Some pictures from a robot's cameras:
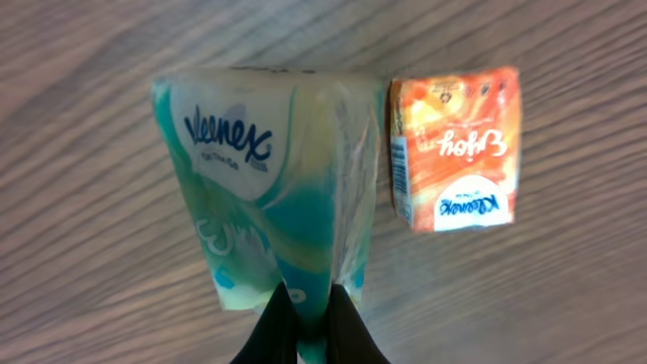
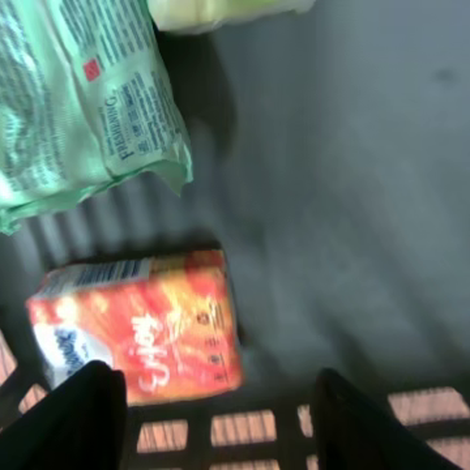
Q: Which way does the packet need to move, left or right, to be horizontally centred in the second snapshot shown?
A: right
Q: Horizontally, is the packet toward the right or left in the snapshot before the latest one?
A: right
